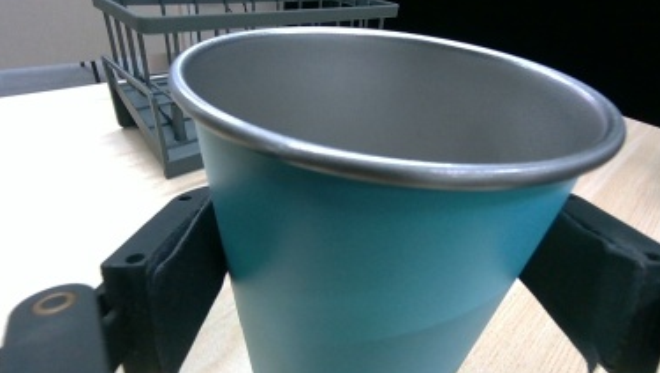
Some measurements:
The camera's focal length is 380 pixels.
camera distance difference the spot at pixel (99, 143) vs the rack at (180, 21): 0.079 m
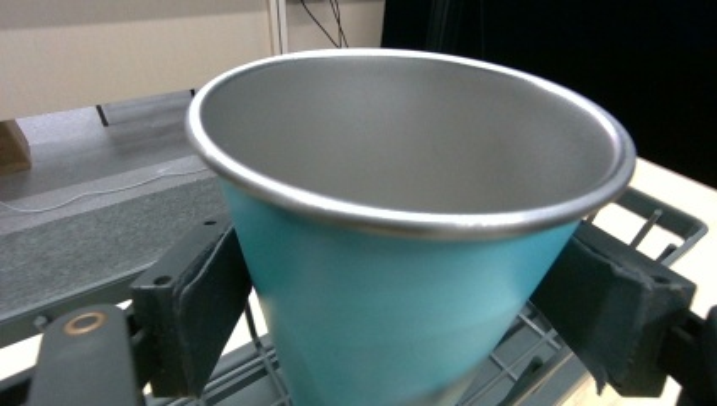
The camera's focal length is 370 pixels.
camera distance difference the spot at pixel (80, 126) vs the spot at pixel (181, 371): 1.674 m
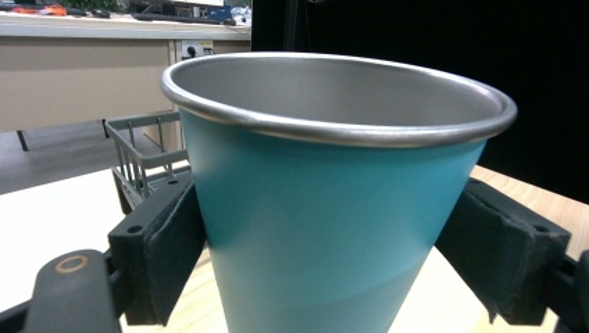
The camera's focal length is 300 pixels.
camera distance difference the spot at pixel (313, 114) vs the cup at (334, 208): 0.074 m
